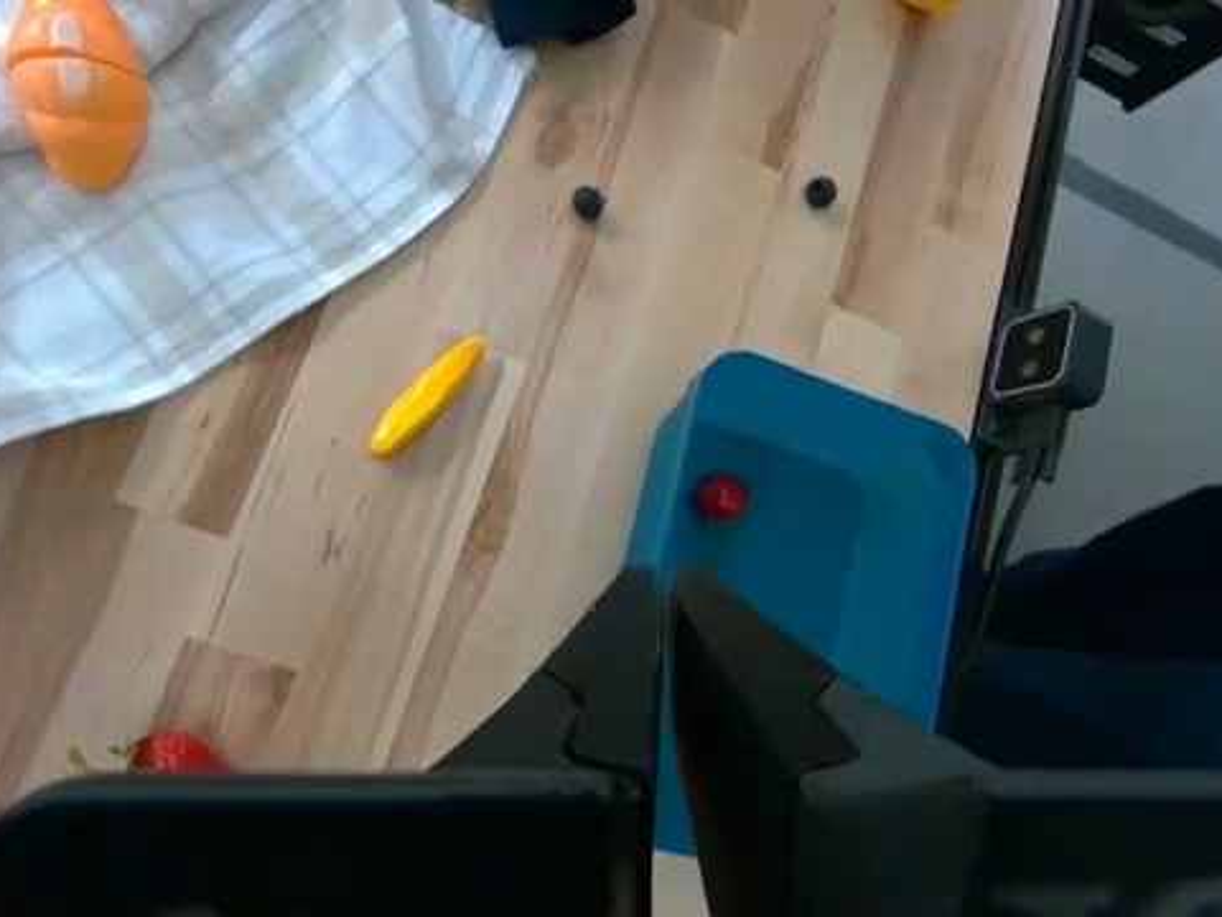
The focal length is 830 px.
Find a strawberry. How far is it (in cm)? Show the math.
Location: (171, 750)
Opposite edges: (131, 750), (217, 750)
Apparent span = 217 - 131 = 86 px
Actual span ≈ 3.0 cm
Depth = focal length × actual span / apparent span = 830 × 3.0 / 86 = 29.0 cm
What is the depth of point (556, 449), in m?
0.367
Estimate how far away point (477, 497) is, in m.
0.355
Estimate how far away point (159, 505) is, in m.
0.320
